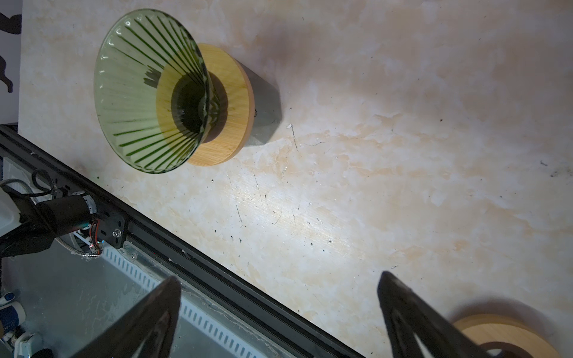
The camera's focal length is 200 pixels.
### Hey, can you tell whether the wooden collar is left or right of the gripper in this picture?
left

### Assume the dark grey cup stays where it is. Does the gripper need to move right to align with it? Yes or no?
no

